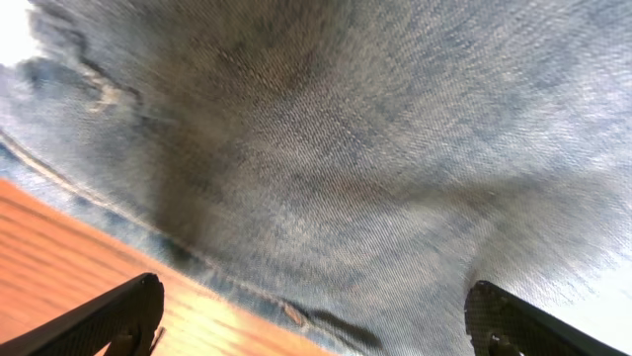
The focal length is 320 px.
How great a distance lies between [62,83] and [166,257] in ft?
0.192

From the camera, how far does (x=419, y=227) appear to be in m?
0.090

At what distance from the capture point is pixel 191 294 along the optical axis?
0.115 m

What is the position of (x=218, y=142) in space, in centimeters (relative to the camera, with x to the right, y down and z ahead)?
(-2.6, -1.0, 8.5)

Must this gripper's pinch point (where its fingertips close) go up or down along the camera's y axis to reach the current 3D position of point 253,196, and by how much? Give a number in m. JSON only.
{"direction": "up", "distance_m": 0.029}

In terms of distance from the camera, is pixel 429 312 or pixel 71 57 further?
pixel 429 312

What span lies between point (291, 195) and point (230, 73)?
0.035m

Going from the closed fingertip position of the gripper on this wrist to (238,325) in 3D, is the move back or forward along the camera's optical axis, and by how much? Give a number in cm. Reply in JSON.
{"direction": "forward", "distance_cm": 2.5}

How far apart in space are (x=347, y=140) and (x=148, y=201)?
6.2 centimetres

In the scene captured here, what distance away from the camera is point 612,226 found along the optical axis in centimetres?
8.4

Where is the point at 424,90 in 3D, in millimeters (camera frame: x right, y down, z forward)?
(25, -20, 73)

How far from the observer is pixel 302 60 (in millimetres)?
73

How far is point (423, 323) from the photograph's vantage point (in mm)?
108

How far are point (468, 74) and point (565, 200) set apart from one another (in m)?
0.043

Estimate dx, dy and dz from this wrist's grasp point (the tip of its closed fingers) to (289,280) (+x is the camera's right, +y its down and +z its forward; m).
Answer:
(-0.008, -0.001, 0.010)

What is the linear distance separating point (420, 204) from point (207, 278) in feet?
0.244

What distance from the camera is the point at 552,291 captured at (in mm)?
96

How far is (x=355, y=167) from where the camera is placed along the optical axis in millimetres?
84

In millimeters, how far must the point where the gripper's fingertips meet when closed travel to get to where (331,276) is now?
9

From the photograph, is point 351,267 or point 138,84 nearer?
point 138,84

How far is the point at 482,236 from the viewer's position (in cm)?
9.0

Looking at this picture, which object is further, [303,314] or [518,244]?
[303,314]

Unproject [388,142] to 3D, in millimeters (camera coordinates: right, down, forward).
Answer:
(18, -9, 80)

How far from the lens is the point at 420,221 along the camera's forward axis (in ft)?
0.293

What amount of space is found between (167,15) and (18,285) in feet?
0.413
